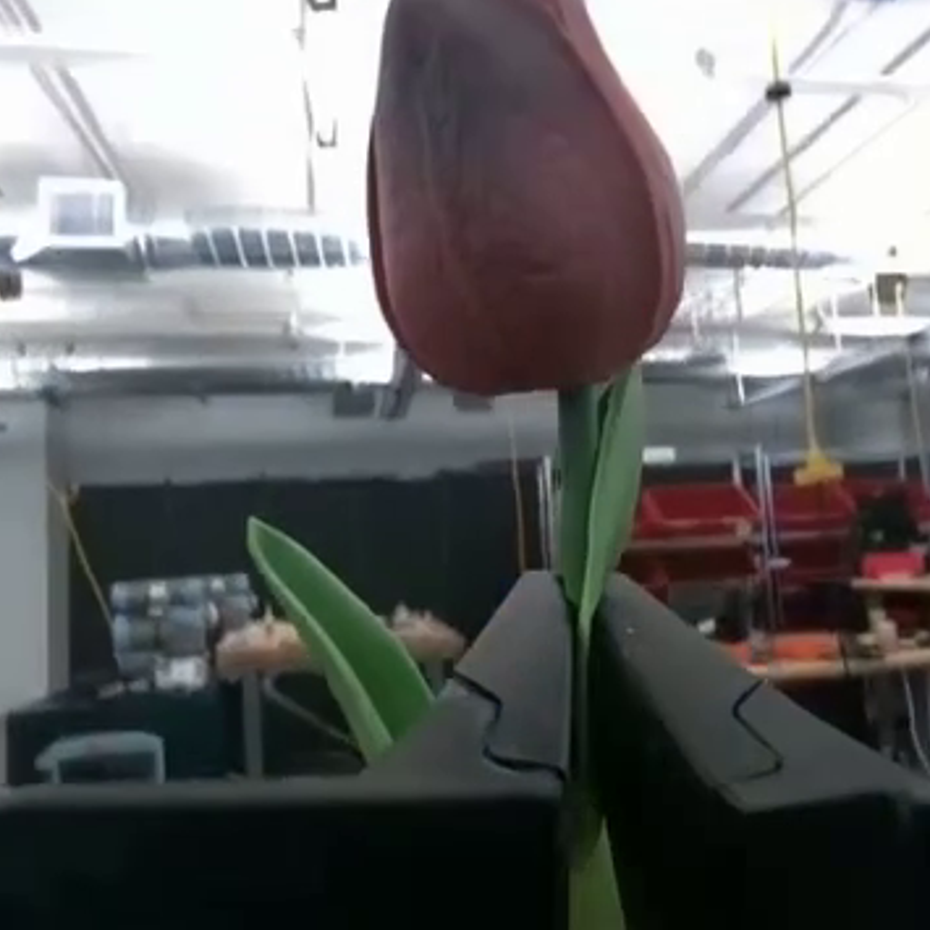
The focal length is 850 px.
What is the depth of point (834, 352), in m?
5.158
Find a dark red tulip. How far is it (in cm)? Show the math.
Location: (522, 182)
Endpoints: (368, 191), (679, 191)
Size in the image = 679 - 368 = 311 px
Actual size ≈ 3.4 cm
Depth = focal length · actual size / size in the image = 850 · 3.4 / 311 = 9.3 cm
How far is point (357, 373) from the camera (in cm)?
498.4
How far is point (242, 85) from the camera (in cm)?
349.8
